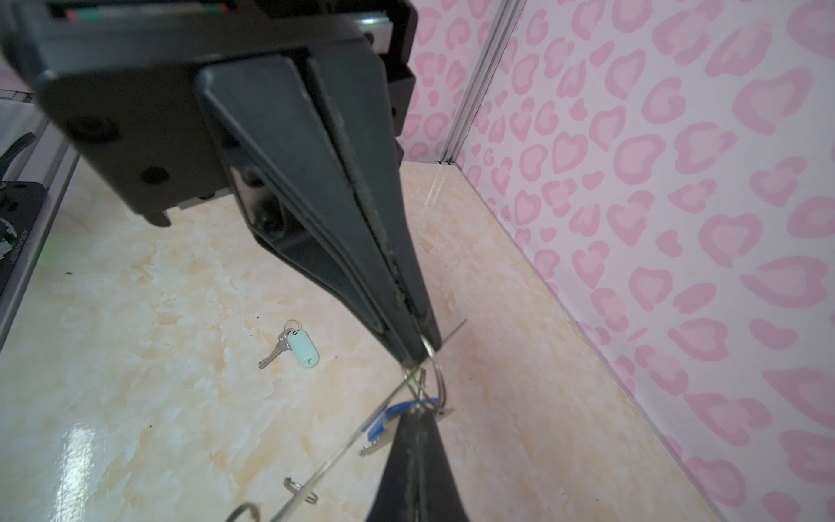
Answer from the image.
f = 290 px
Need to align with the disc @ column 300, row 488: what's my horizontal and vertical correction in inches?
Move 4 inches to the left and 8 inches down to align with the disc @ column 300, row 488.
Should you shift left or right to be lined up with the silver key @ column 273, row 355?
The silver key @ column 273, row 355? left.
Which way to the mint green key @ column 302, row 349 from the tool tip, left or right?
I'm going with left.
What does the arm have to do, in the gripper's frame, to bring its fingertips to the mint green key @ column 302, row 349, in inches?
Using the gripper's own axes, the move from the fingertips to the mint green key @ column 302, row 349 is 5 inches to the left, 6 inches down and 8 inches forward.
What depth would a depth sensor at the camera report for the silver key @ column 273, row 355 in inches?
I'd estimate 13 inches.
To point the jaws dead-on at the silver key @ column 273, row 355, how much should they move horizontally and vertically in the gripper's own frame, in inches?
The sideways and vertical offset from the gripper's axis to the silver key @ column 273, row 355 is 6 inches to the left and 6 inches down.
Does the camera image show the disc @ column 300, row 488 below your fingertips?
Yes.
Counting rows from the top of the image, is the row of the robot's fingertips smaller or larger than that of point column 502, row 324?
The row number is larger for the robot's fingertips.
